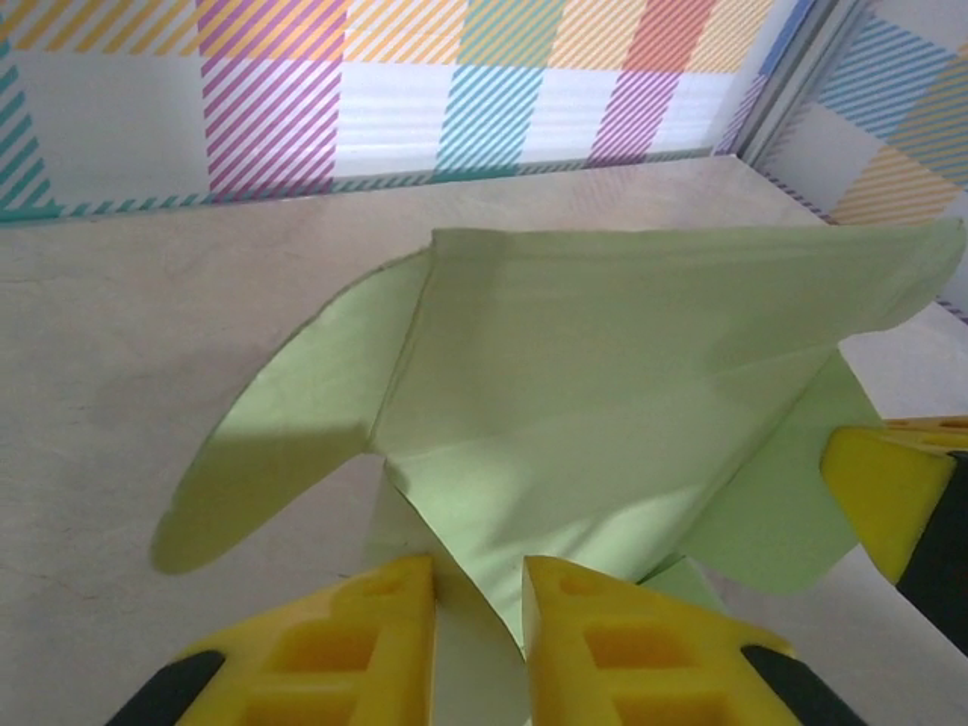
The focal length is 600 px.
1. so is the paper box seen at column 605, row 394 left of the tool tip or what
no
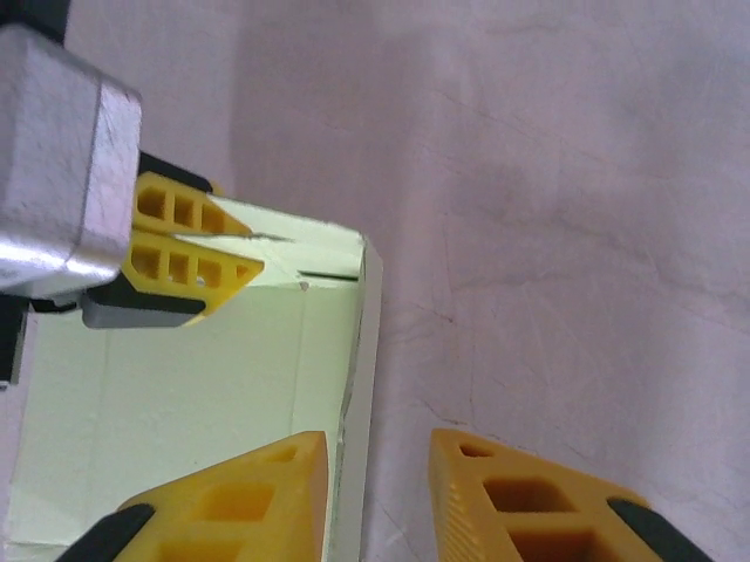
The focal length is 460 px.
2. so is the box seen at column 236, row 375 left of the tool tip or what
yes
